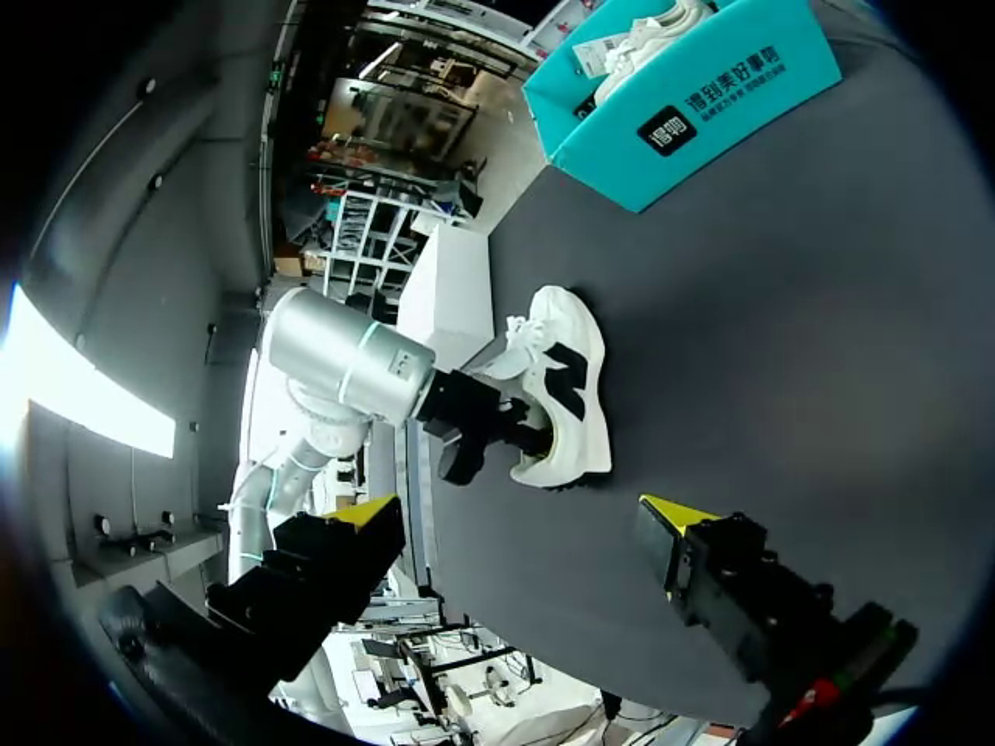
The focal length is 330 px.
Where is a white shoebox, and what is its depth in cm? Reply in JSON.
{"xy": [446, 314], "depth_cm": 65.1}
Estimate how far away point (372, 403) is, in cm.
31.0
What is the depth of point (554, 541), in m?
0.472
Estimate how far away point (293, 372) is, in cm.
28.6
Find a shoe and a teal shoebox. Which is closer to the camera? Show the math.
Shoe: pixel (554, 350), depth ≈ 41.4 cm
Teal shoebox: pixel (627, 140), depth ≈ 27.3 cm
Depths: 27.3 < 41.4
Answer: teal shoebox
